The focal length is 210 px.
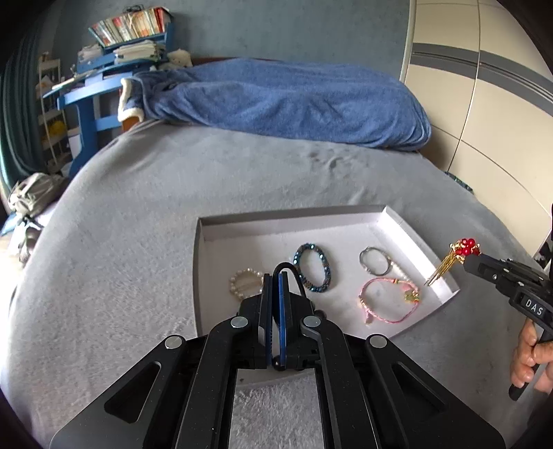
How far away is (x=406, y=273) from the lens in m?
0.254

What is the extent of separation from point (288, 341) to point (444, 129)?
177.8 cm

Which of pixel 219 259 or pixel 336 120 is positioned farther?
pixel 336 120

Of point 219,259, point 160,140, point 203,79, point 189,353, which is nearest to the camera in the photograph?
point 189,353

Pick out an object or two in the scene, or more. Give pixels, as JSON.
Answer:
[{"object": "pink bracelet", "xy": [389, 299]}]

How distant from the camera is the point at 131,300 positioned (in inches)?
6.98

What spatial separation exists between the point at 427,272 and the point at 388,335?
126 mm

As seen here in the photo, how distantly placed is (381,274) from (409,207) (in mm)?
265

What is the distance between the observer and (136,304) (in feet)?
0.575

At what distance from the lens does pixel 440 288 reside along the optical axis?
0.220 metres

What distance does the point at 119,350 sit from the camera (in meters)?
0.132

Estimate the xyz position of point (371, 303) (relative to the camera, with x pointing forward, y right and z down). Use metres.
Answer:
(0.214, 0.107, 0.085)

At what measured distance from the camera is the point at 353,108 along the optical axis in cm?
77.1

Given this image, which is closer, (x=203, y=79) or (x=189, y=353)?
(x=189, y=353)

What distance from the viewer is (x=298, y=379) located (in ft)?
0.482

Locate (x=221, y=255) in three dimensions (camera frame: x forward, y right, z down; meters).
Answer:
(0.247, -0.066, 0.033)

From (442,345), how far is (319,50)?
1.780 m

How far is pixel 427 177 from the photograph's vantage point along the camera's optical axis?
624 mm
